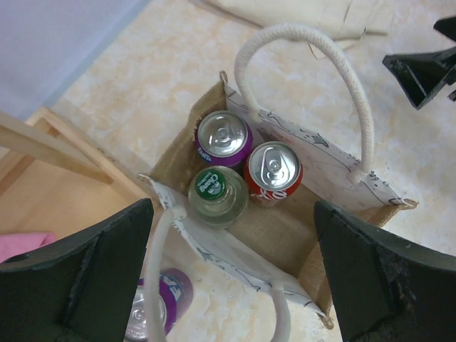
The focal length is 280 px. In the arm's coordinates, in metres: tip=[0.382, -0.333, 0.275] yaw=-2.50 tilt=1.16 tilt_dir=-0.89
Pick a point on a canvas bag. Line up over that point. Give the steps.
Canvas bag: pixel (269, 246)
Going straight down, the gripper lands at: (253, 236)
Gap right in the image ~ 0.022 m
Gap up in the image ~ -0.013 m
Image right, in the arm's axes = (cos(yaw), sin(yaw)) = (cos(-2.50), sin(-2.50)) = (-0.801, -0.598)
Image up, in the arm's axes = (-sin(yaw), cos(yaw)) = (0.598, -0.801)
Move = gap right * image right + gap up * image up = 0.022 * (-0.801, -0.598) + (-0.013) * (0.598, -0.801) = (-0.025, -0.003) m
Goal = tip + move = (0.382, -0.333) + (-0.025, -0.003) = (0.357, -0.336) m
Length of the move = sqrt((-0.025)**2 + (-0.003)**2) = 0.025 m
Lined up before the move (within 0.02 m)? 0.025 >= 0.02, so no
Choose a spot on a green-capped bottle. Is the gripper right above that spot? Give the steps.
Green-capped bottle: pixel (217, 192)
Going straight down, the gripper lands at: (253, 236)
Gap right in the image ~ -0.022 m
Gap up in the image ~ 0.027 m
Image right, in the arm's axes = (cos(yaw), sin(yaw)) = (cos(-2.50), sin(-2.50)) = (-0.801, -0.598)
Image up, in the arm's axes = (-sin(yaw), cos(yaw)) = (0.598, -0.801)
Move = gap right * image right + gap up * image up = -0.022 * (-0.801, -0.598) + 0.027 * (0.598, -0.801) = (0.034, -0.008) m
Goal = tip + move = (0.382, -0.333) + (0.034, -0.008) = (0.416, -0.341) m
Length of the move = sqrt(0.034**2 + (-0.008)**2) = 0.035 m
Lined up (within 0.02 m)? 0.035 >= 0.02, so no
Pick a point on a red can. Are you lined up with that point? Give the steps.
Red can: pixel (273, 167)
Going straight down, the gripper lands at: (253, 236)
Gap right in the image ~ 0.027 m
Gap up in the image ~ 0.063 m
Image right, in the arm's axes = (cos(yaw), sin(yaw)) = (cos(-2.50), sin(-2.50)) = (-0.801, -0.598)
Image up, in the arm's axes = (-sin(yaw), cos(yaw)) = (0.598, -0.801)
Move = gap right * image right + gap up * image up = 0.027 * (-0.801, -0.598) + 0.063 * (0.598, -0.801) = (0.016, -0.067) m
Goal = tip + move = (0.382, -0.333) + (0.016, -0.067) = (0.398, -0.400) m
Length of the move = sqrt(0.016**2 + (-0.067)**2) = 0.069 m
Lined up (within 0.02 m)? 0.069 >= 0.02, so no
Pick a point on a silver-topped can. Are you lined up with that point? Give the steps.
Silver-topped can: pixel (224, 140)
Going straight down, the gripper lands at: (253, 236)
Gap right in the image ~ -0.024 m
Gap up in the image ~ 0.094 m
Image right, in the arm's axes = (cos(yaw), sin(yaw)) = (cos(-2.50), sin(-2.50)) = (-0.801, -0.598)
Image up, in the arm's axes = (-sin(yaw), cos(yaw)) = (0.598, -0.801)
Move = gap right * image right + gap up * image up = -0.024 * (-0.801, -0.598) + 0.094 * (0.598, -0.801) = (0.075, -0.061) m
Goal = tip + move = (0.382, -0.333) + (0.075, -0.061) = (0.457, -0.394) m
Length of the move = sqrt(0.075**2 + (-0.061)**2) = 0.097 m
Lined up (within 0.02 m)? 0.097 >= 0.02, so no
